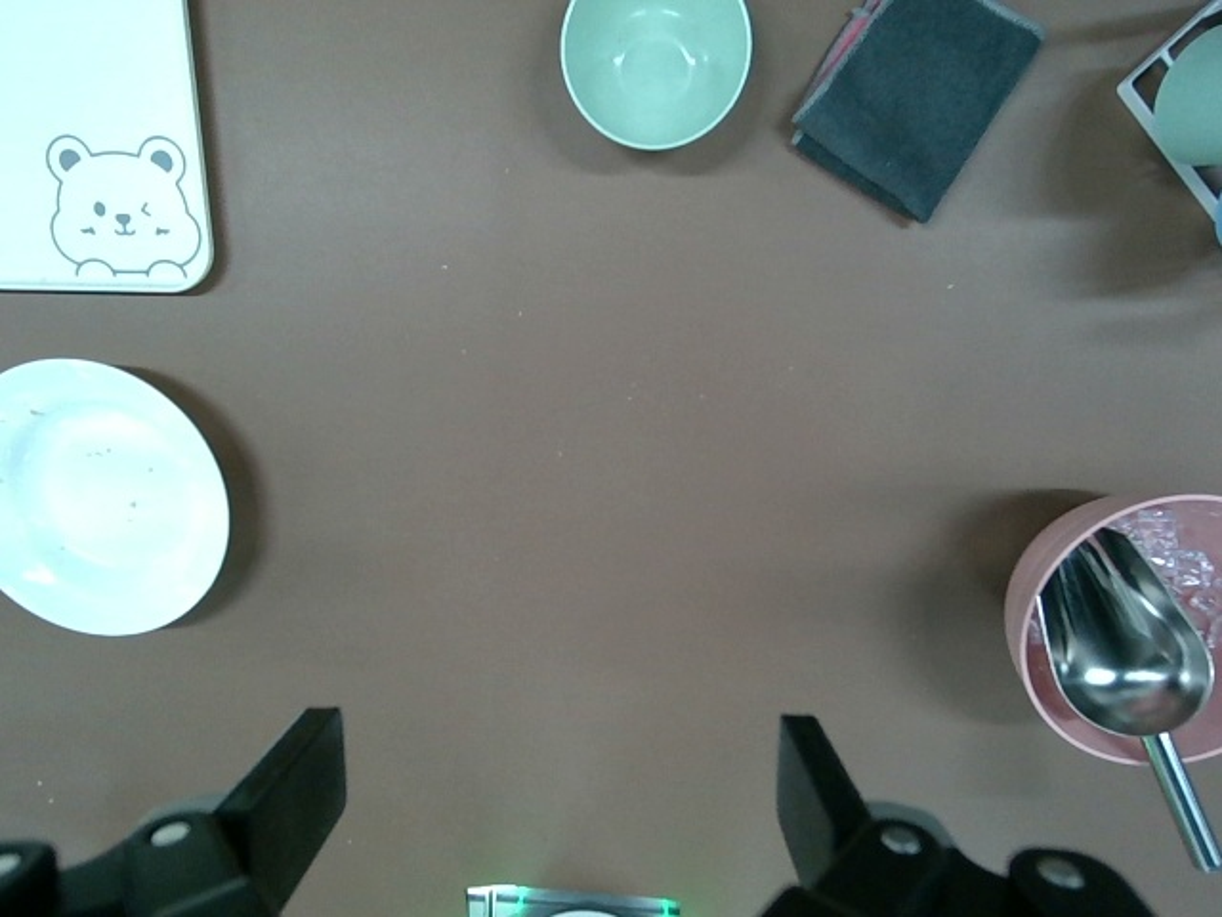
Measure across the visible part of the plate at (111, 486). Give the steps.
Physical size: about 21.7 cm
Opposite edges: (114, 369), (114, 635)
Apparent size = 635 - 369 = 266 px
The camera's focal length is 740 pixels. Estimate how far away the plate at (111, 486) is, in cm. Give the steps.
Distance from the camera = focal length * physical size / apparent size = 740 * 21.7 / 266 = 60.4 cm
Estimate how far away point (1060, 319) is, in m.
0.536
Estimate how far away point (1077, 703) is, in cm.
51.7
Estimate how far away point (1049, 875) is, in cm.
9.5
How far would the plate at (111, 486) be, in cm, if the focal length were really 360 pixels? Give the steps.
Distance from the camera = focal length * physical size / apparent size = 360 * 21.7 / 266 = 29.4 cm
